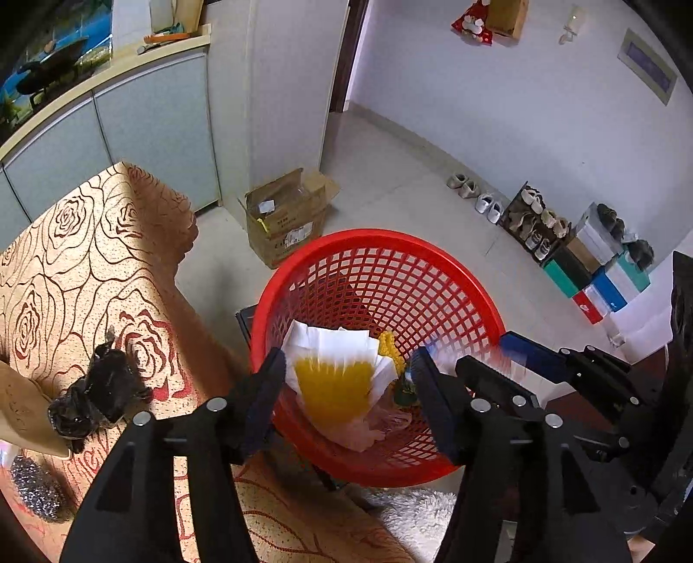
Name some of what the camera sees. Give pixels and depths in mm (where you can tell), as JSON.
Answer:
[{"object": "cardboard box", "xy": [285, 216], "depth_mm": 820}, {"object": "desk", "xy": [65, 259]}, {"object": "blurred yellow foam net", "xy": [333, 389]}, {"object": "black bag", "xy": [100, 389]}, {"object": "red basket", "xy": [471, 295], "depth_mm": 228}]

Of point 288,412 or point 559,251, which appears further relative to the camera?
point 559,251

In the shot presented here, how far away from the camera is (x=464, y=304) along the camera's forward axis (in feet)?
0.782

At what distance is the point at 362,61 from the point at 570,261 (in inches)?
79.04

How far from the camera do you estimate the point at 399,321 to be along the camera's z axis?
1.022 feet

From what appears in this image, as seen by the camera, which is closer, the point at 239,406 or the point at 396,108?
the point at 239,406

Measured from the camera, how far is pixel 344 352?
9.42 inches

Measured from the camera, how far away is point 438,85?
1.296m

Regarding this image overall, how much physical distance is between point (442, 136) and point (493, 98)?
485 mm

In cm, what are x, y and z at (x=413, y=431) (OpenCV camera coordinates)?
(6.9, 14.6, 23.8)

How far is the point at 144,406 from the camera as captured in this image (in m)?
0.119

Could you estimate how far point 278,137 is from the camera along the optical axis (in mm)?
729

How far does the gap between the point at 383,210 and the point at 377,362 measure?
109.6 cm

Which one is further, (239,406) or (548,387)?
(548,387)

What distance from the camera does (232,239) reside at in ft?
3.331

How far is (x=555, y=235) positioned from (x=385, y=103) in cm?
150.3

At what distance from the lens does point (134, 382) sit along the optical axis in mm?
116

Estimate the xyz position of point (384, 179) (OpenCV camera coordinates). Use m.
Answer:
(0.220, -0.614, 1.409)
